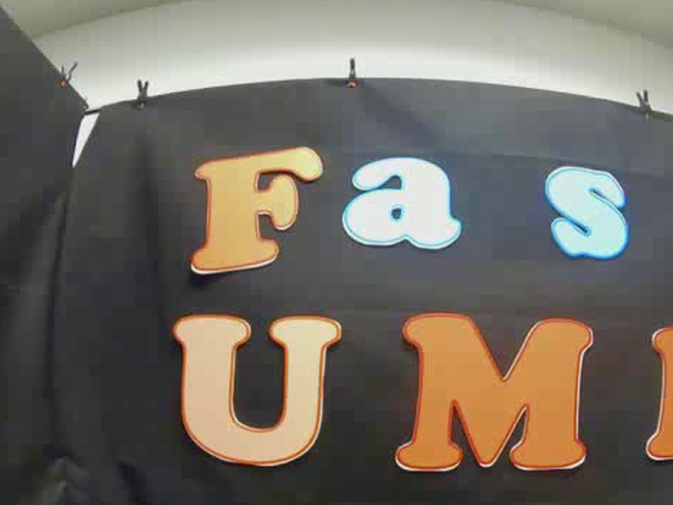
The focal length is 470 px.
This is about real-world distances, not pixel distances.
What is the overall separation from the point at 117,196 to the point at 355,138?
1.951ft

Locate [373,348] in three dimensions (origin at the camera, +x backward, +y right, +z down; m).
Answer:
(-0.821, 0.068, 0.198)

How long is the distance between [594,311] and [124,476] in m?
1.033

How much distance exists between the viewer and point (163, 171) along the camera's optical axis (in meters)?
1.092

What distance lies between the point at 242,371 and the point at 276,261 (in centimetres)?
26.3

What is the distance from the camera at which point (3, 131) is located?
0.782m

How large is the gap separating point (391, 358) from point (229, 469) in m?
0.389

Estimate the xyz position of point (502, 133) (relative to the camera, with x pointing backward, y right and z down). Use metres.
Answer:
(-1.041, 0.398, -0.345)

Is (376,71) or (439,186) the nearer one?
(439,186)

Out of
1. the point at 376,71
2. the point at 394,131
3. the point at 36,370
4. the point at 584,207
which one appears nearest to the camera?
the point at 36,370

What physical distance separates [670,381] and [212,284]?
0.987 metres

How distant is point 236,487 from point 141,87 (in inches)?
50.72

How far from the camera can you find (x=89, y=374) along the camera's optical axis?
0.812 m

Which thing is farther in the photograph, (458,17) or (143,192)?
(458,17)

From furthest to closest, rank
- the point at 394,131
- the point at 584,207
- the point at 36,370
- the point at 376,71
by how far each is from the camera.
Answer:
the point at 376,71 → the point at 394,131 → the point at 584,207 → the point at 36,370

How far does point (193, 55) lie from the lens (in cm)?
131.2

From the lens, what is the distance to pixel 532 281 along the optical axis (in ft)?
2.788

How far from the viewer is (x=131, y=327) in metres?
0.896

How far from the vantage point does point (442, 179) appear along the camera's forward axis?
3.229 feet

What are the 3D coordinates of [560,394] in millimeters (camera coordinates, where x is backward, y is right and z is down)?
(-738, 418, 277)

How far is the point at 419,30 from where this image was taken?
1.284m

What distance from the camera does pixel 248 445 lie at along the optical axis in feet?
2.511

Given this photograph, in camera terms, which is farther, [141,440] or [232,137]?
[232,137]
